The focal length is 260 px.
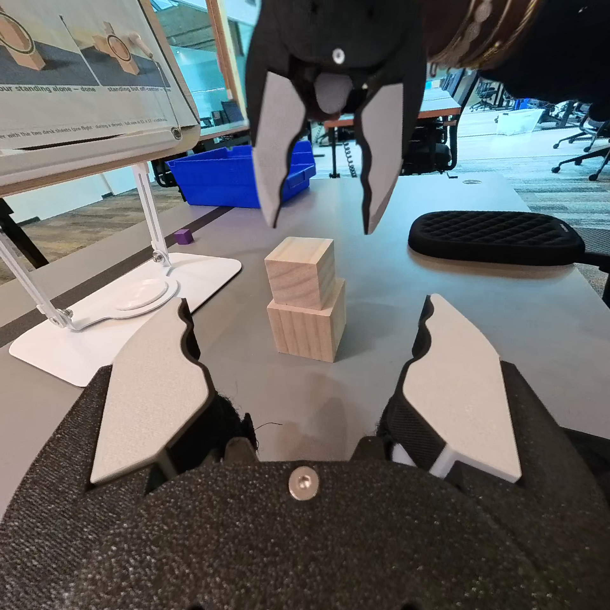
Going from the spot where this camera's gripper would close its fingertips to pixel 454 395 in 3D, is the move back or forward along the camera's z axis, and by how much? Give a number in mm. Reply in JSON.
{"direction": "back", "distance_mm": 74}

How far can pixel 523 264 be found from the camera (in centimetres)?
28.9

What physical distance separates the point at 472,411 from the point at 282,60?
0.642ft

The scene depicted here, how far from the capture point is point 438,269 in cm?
30.2

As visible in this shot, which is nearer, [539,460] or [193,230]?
[539,460]

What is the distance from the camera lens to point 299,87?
0.170 metres

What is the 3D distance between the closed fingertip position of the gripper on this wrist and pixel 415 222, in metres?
0.299

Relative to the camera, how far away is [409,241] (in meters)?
0.352

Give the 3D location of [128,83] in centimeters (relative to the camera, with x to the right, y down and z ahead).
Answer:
(-17.1, -21.5, 24.8)

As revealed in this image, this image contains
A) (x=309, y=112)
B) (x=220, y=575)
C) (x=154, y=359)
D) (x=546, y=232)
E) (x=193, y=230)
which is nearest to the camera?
(x=220, y=575)

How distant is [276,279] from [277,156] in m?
0.082

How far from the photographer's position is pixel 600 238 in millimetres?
381

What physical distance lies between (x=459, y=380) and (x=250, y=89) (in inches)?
7.40

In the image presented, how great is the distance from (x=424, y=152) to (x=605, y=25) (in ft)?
6.965

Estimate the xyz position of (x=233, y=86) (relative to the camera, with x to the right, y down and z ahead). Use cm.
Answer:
(-106.7, -324.2, 379.3)

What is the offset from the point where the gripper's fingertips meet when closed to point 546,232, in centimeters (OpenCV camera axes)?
(28.7, -7.8, 15.9)

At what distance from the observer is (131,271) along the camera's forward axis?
0.381 metres

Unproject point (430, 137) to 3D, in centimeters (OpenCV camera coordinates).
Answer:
(89.5, -119.8, 183.3)

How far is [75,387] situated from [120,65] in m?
0.300

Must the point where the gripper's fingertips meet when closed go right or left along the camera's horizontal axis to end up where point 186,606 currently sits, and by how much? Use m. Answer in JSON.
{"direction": "left", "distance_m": 0.017}

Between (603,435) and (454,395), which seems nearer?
(454,395)

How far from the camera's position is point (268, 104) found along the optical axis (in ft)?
0.516

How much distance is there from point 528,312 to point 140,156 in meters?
0.399

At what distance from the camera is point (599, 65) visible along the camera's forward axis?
0.655ft

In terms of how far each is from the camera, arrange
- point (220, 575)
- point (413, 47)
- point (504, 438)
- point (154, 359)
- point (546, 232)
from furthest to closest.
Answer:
point (546, 232)
point (413, 47)
point (154, 359)
point (504, 438)
point (220, 575)

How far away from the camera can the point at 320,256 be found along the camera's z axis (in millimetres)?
170

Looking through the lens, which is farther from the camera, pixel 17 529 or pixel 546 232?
pixel 546 232
